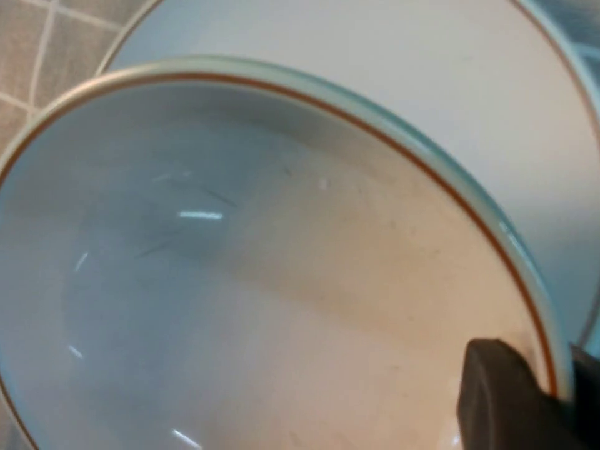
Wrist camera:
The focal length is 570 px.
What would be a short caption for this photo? Pale dishes with brown-lined rims
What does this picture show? It shows a close-up of a pale, shiny round dish with a brown line around its rim, held near a dark gripper, with another similar pale dish behind it.
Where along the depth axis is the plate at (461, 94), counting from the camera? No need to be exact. 7 inches
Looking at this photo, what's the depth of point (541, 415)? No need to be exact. 3 inches
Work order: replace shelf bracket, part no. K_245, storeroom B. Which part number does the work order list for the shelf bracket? The part number listed is K_245.
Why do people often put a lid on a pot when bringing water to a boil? A lid traps heat and steam, so the water boils faster.
